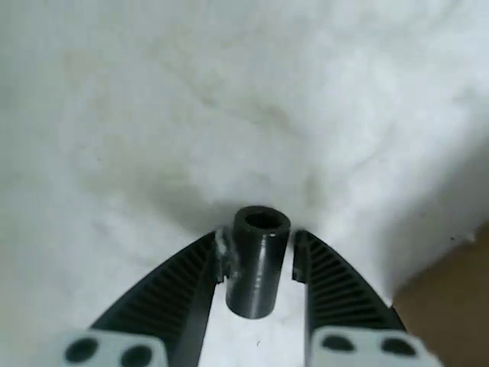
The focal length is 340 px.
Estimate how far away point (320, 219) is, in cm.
12.7
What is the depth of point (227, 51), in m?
0.104
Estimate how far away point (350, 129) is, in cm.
11.4
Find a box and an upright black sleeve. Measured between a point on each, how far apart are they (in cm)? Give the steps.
Box: at (454, 313), depth ≈ 11.4 cm
Upright black sleeve: at (257, 264), depth ≈ 11.6 cm
Gap across the image ≈ 6.7 cm
Depth gap = 11.6 - 11.4 = 0.2 cm
Total distance = √(gap across the image² + depth gap²) = √(6.7² + 0.2²) = 6.7 cm
